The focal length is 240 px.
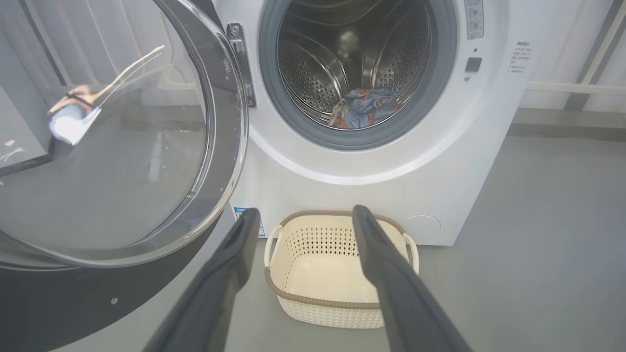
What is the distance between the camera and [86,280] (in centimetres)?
22.0

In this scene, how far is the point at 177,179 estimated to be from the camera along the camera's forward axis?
0.31 meters

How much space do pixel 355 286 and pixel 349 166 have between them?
276mm

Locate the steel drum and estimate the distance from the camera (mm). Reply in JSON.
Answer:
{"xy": [313, 63], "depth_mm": 684}

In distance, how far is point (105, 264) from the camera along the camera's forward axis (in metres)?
0.17

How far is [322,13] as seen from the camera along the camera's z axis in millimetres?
610

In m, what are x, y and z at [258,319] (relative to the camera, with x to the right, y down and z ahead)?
(-0.115, 0.310, 0.494)

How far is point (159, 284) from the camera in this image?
0.30 m

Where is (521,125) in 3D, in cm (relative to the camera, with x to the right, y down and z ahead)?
(102.6, -22.3, 115.2)

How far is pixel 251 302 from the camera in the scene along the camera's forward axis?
0.52 metres

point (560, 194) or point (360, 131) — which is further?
point (560, 194)

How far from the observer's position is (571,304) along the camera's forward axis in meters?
0.48

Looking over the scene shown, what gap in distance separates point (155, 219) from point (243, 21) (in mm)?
314

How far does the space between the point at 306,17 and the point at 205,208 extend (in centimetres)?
56.0

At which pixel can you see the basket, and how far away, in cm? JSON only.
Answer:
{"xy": [318, 239], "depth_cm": 59.2}

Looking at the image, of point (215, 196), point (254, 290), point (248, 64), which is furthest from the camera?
point (254, 290)

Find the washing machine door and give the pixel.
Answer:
(122,146)

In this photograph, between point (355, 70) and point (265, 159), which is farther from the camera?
point (355, 70)

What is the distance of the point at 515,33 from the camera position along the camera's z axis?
1.094ft

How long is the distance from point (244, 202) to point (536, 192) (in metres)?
0.95
